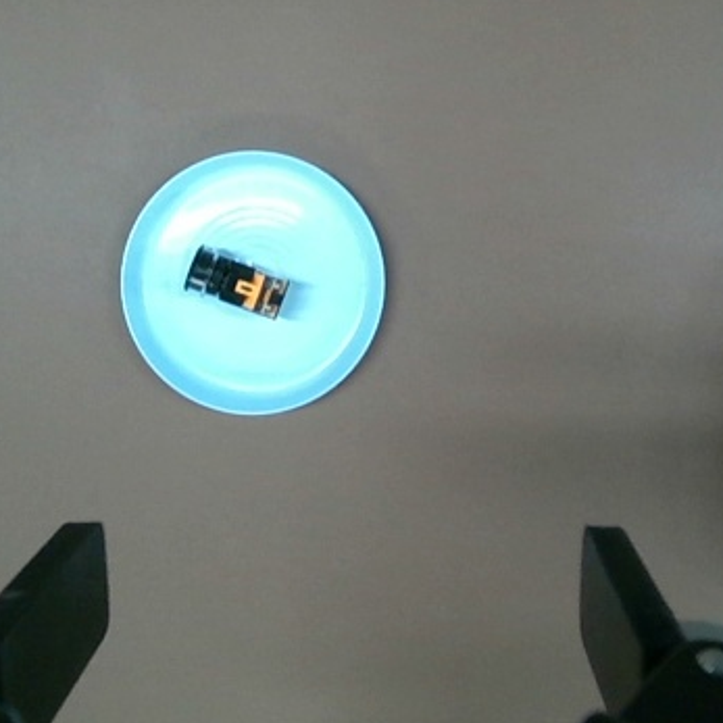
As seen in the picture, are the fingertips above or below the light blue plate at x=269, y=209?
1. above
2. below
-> 2
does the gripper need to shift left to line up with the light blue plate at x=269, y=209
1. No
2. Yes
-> 2
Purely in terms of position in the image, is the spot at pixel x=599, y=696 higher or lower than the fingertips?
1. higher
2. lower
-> 2
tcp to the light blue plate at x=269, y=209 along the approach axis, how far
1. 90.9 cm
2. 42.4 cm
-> 2
